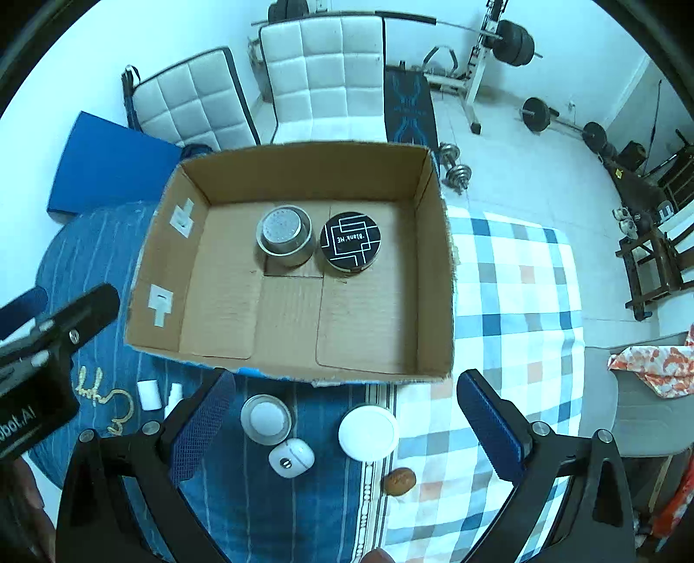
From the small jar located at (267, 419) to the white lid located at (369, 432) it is 0.117 metres.
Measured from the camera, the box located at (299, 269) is 0.340 metres away.
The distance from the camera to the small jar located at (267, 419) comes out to 0.275 metres.
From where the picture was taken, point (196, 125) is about 0.650 metres away.
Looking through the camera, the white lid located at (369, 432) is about 0.256 metres away.
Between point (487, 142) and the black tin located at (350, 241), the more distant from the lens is point (487, 142).
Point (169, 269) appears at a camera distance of 0.295 metres.
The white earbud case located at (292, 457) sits 0.264 metres from the camera.
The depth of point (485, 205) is 1.160 metres.
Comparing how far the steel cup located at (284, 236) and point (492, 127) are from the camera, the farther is point (492, 127).
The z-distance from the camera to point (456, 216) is 0.354 metres.
